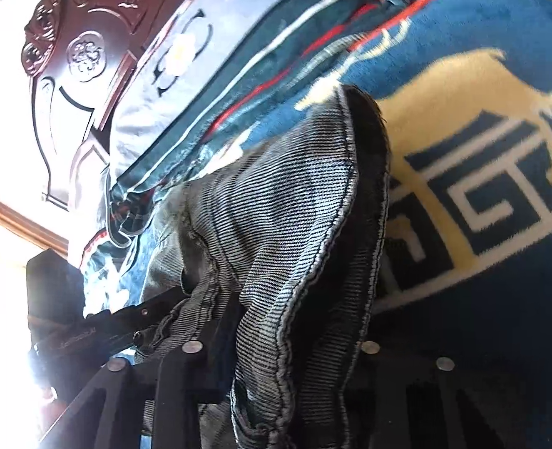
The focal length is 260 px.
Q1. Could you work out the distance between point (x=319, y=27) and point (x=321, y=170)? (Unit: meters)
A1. Close to 0.237 meters.

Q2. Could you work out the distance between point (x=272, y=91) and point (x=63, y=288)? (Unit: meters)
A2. Close to 0.313 meters.

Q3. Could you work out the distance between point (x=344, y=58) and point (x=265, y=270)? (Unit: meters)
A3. Close to 0.226 meters.

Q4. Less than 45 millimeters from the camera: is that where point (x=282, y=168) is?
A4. no

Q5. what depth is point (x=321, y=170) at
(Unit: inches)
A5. Roughly 3.7 inches from the viewpoint.

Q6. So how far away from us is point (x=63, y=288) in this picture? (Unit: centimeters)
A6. Roughly 17.5 centimeters from the viewpoint.

